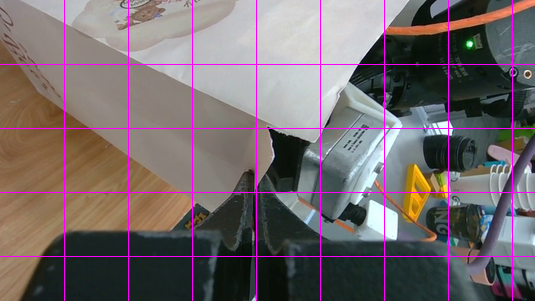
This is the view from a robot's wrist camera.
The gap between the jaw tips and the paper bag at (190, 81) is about 6 cm.
